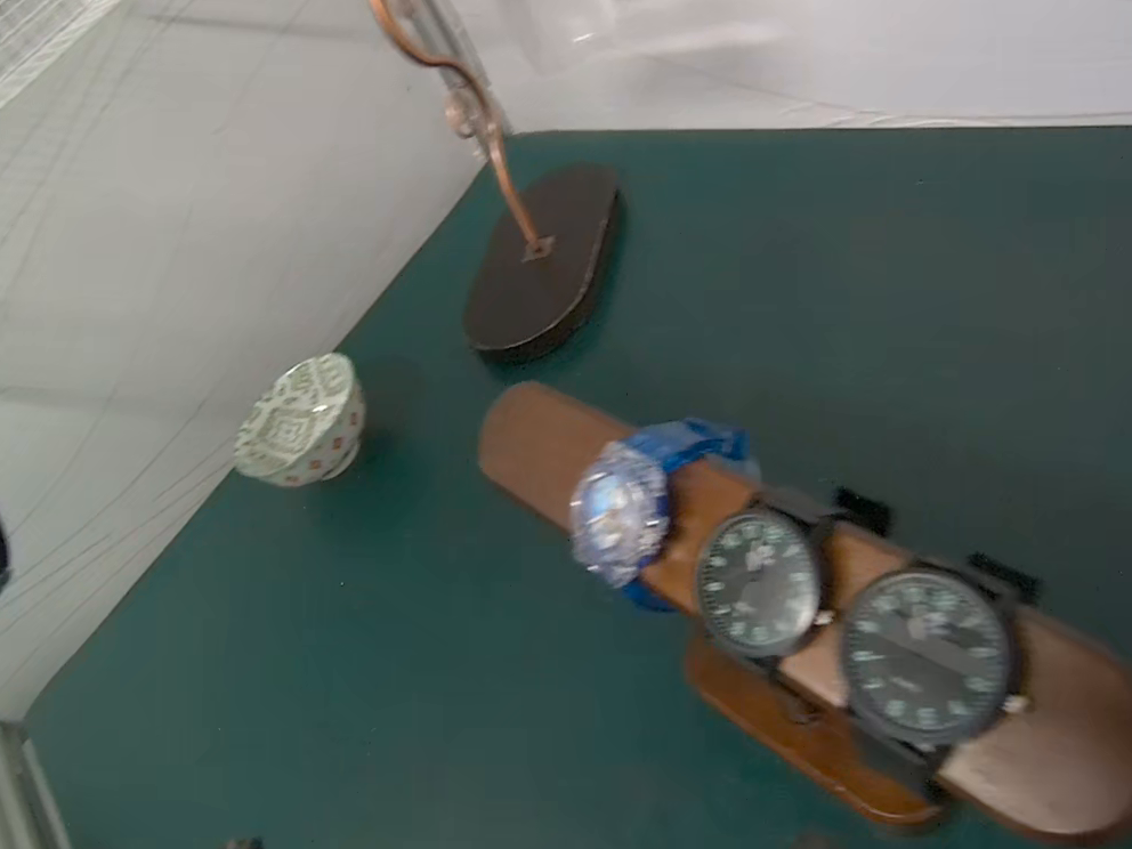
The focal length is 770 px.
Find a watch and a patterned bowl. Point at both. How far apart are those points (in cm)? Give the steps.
Watch: at (617, 503), depth: about 25.3 cm
Patterned bowl: at (306, 418), depth: about 64.2 cm
Offset in the image plane: about 20.9 cm
Depth offset = 64.2 - 25.3 = 38.9 cm
Distance = sqrt(offset in the image plane^2 + depth offset^2) = sqrt(20.9^2 + 38.9^2) = 44.2 cm
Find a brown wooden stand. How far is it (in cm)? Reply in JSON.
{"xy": [1067, 769], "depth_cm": 17.1}
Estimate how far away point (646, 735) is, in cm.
38.4
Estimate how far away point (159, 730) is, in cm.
55.7
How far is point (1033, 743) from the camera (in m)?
0.177
